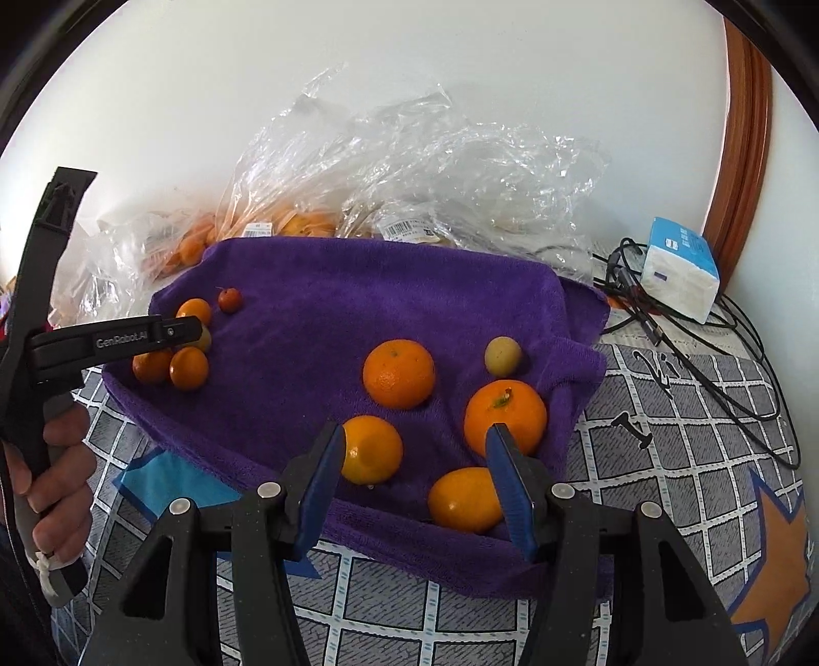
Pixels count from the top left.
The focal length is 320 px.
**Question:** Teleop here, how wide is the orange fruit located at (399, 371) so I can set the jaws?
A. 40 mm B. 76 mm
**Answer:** A.

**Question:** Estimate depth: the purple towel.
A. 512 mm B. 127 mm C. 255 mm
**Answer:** C.

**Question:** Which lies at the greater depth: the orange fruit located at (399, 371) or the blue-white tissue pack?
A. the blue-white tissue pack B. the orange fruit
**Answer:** A.

